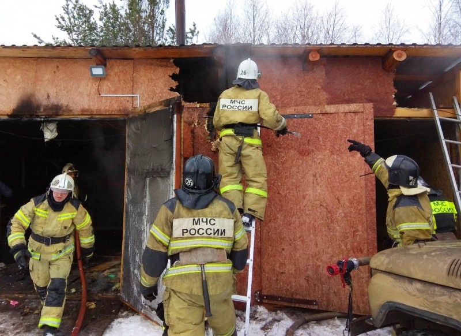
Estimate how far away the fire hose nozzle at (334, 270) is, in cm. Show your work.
Edge pixels: (326, 269), (340, 269)
True span ≈ 12.7 cm
Apparent span = 340 − 326 = 14 px
Focal length ≈ 310 px
Distance = focal length × true span / apparent span = 310 × 12.7 / 14 = 281.2 cm
